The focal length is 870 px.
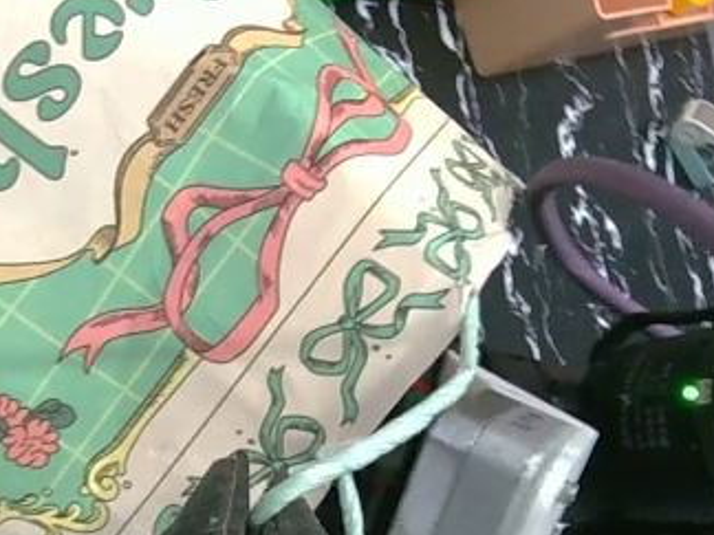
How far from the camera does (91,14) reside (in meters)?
0.19

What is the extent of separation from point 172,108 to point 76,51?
0.077ft

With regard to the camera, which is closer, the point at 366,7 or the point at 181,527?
the point at 181,527

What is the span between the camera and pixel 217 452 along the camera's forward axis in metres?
0.19

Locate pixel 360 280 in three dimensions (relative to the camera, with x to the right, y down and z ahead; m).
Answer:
(0.000, 0.003, 0.188)

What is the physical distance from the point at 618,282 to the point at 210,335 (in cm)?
50.1

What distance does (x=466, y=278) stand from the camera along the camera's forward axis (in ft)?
0.61

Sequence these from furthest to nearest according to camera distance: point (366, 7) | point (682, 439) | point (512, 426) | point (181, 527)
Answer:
point (366, 7) > point (682, 439) > point (512, 426) > point (181, 527)

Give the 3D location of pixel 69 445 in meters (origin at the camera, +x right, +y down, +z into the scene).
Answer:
(-0.063, 0.039, 0.183)

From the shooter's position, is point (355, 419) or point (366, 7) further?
point (366, 7)

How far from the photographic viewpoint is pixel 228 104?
19.2 cm

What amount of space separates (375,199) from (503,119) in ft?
1.35

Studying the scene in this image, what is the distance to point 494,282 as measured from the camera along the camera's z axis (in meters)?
0.55

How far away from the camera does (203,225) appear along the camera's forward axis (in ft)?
0.62

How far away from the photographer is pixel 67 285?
182mm

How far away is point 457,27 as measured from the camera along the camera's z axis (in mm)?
571

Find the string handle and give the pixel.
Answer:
(336, 465)

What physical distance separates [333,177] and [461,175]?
2.9 centimetres
